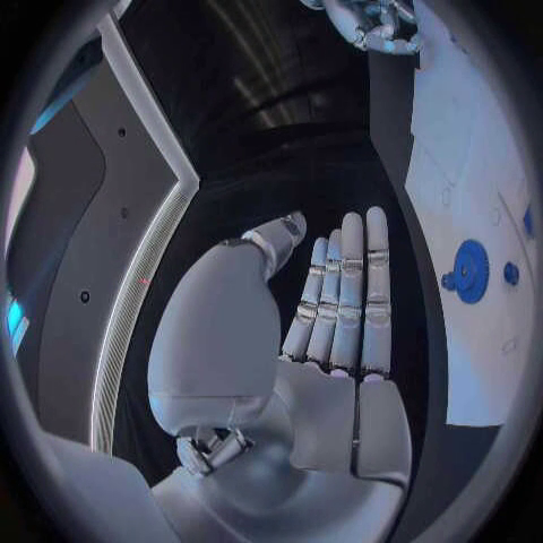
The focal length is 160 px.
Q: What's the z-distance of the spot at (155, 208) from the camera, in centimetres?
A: 132.3 centimetres.
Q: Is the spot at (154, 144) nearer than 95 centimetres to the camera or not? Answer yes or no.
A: no
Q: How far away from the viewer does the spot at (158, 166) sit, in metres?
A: The camera is 1.287 metres from the spot at (158, 166).
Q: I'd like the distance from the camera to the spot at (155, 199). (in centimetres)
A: Approximately 131.2 centimetres.
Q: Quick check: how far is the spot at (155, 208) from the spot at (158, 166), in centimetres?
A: 40.0 centimetres
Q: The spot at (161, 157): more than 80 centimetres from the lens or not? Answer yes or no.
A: yes
